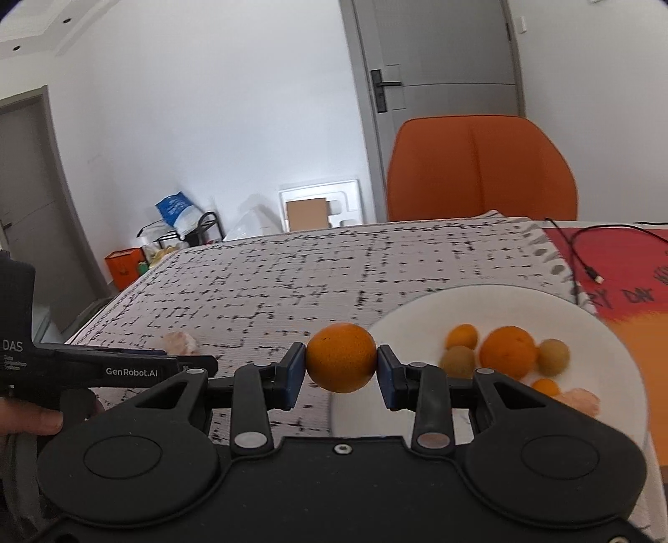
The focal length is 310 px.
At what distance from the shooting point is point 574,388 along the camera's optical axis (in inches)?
6.33

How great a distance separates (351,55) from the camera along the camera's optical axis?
50.76 inches

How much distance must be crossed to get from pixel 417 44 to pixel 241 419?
5.570 feet

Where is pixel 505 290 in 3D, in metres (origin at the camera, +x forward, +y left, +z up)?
(0.230, -0.133, -0.012)

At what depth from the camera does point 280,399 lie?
0.09 m

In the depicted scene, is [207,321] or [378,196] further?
[378,196]

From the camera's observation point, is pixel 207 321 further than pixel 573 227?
No

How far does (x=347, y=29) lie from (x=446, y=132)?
1090 mm

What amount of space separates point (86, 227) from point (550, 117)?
330.2 cm

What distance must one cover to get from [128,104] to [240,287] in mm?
2164

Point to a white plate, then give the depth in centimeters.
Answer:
(417, 329), 23.1 centimeters

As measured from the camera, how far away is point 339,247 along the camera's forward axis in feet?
1.42

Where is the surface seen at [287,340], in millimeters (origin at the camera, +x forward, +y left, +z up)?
(284, 52, -61)

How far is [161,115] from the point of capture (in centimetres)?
158.6

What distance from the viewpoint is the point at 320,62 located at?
1345 mm

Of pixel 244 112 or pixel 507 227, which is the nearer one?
pixel 507 227

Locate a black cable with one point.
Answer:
(592, 273)

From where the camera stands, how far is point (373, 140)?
4.955ft

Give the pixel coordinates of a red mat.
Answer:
(617, 272)

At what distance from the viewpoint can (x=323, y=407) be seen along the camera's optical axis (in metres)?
0.21
